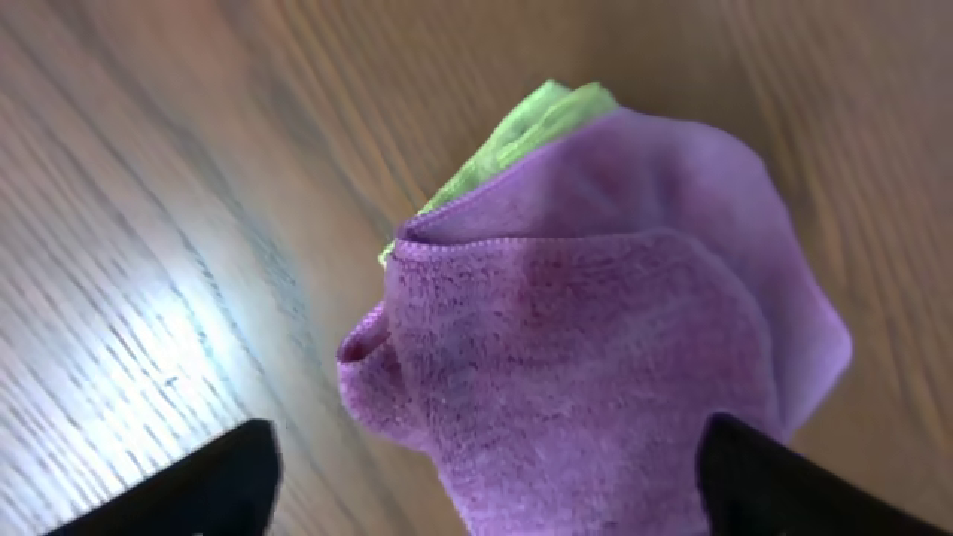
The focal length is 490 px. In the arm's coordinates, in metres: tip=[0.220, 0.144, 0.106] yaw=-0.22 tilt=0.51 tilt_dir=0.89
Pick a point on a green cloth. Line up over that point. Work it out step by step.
Green cloth: at (557, 109)
Spot straight below the gripper: (432, 374)
Error right in the image ≈ 0.050 m
Error up in the image ≈ 0.094 m
Image right, in the arm's axes = (cos(yaw), sin(yaw)) = (cos(-0.22), sin(-0.22)) = (0.976, -0.218)
Image up, in the arm's axes = (-sin(yaw), cos(yaw)) = (0.218, 0.976)
Move = error right × image right + error up × image up = 0.050 × (0.976, -0.218) + 0.094 × (0.218, 0.976) = (0.069, 0.081) m
New position = tip + move = (0.220, 0.144) + (0.069, 0.081) = (0.289, 0.225) m
Length of the move = √(0.069² + 0.081²) = 0.106 m
Lined up before moving (within 0.02 m)? 0.106 ≥ 0.02, so no
